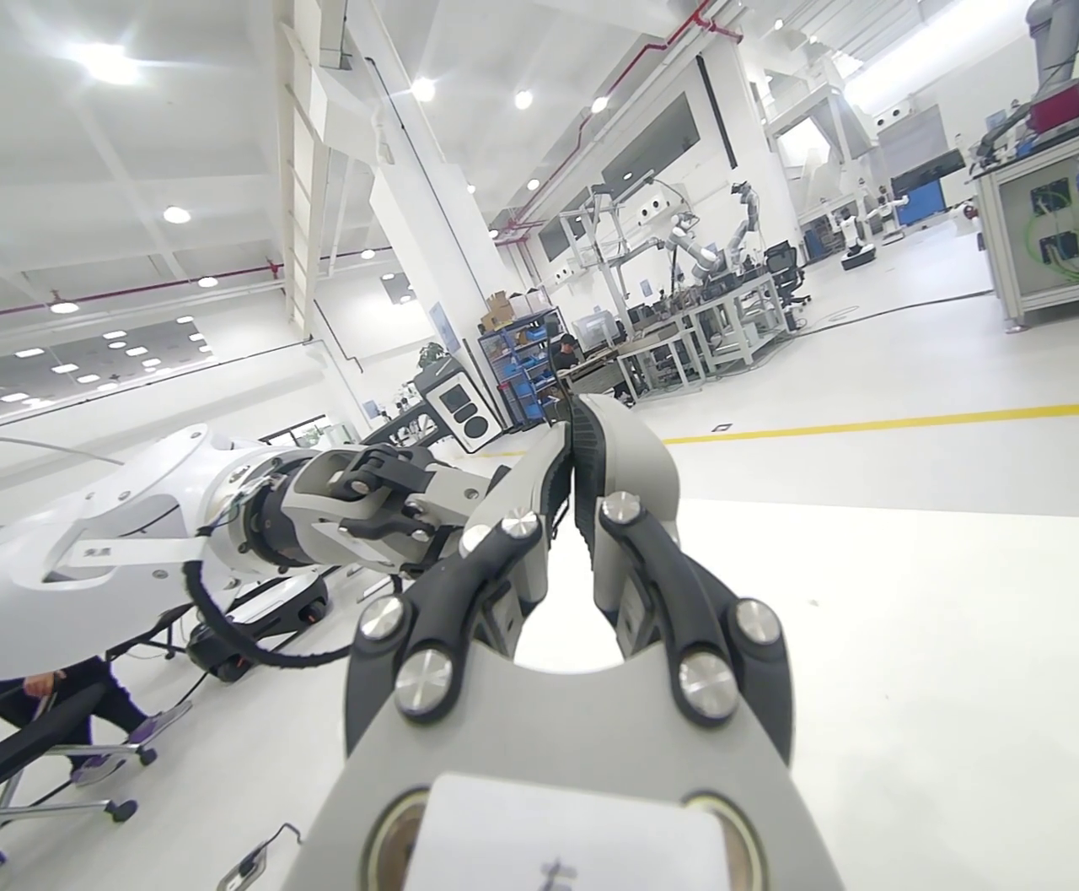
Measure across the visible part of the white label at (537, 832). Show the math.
Physical span ~ 3.6 cm
Edge pixels: (420, 832), (722, 832)
Apparent span = 722 - 420 = 302 px
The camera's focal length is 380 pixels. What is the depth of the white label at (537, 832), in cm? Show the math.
Distance = focal length * physical span / apparent span = 380 * 3.6 / 302 = 4.5 cm
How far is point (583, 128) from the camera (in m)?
6.573
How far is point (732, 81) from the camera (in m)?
5.722
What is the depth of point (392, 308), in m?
7.010
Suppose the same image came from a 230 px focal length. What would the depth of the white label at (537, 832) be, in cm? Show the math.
Distance = focal length * physical span / apparent span = 230 * 3.6 / 302 = 2.7 cm
